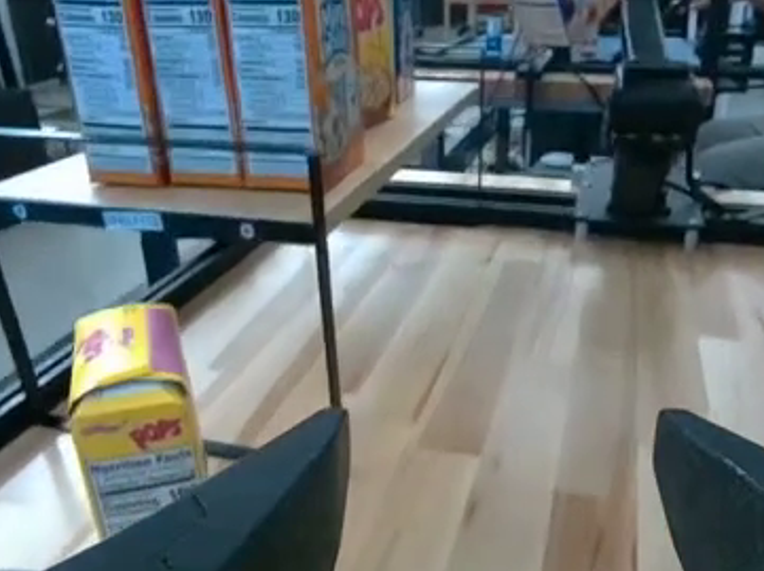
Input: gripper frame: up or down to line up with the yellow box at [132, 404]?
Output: Down
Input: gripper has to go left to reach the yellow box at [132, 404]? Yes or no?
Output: Yes
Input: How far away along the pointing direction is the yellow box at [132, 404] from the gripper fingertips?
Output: Approx. 115 mm
